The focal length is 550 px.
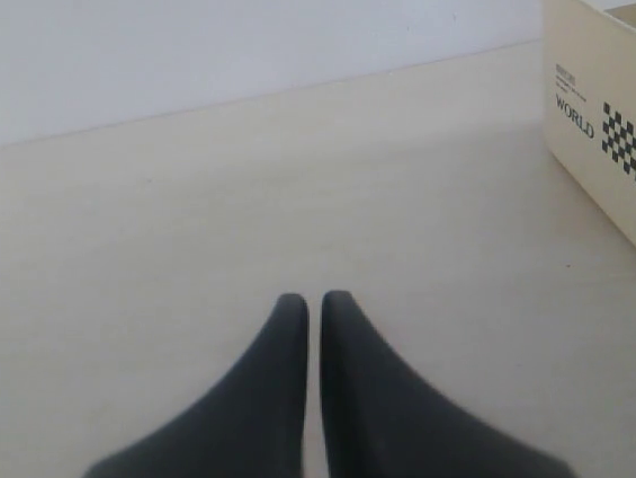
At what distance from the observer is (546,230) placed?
391 mm

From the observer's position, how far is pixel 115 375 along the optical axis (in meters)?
0.369

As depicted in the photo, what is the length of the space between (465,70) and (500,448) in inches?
24.37

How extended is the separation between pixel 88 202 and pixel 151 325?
21.7cm

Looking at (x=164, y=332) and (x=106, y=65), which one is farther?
(x=106, y=65)

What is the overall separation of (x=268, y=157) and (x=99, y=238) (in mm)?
176

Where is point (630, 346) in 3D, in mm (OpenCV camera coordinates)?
(170, 58, 309)

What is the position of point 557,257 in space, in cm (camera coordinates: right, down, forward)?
(15.8, 1.2, 37.0)

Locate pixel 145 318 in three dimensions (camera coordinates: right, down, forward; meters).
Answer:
(-0.125, 0.057, 0.406)

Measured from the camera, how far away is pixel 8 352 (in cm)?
40.8

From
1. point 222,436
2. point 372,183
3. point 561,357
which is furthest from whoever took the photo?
point 372,183

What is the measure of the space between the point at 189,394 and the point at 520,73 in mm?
469

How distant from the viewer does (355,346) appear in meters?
0.092

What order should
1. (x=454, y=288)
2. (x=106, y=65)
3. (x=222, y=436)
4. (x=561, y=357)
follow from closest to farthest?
(x=222, y=436)
(x=561, y=357)
(x=454, y=288)
(x=106, y=65)

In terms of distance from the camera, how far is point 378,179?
48.2 centimetres

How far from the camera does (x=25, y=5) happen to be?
1.989ft

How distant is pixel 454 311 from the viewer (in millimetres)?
353

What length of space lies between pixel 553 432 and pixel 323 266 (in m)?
0.185

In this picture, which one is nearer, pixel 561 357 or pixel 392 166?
pixel 561 357

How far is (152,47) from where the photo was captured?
63.9cm

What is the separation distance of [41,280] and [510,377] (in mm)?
373

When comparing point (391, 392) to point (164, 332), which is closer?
point (391, 392)

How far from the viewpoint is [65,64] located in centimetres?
65.1
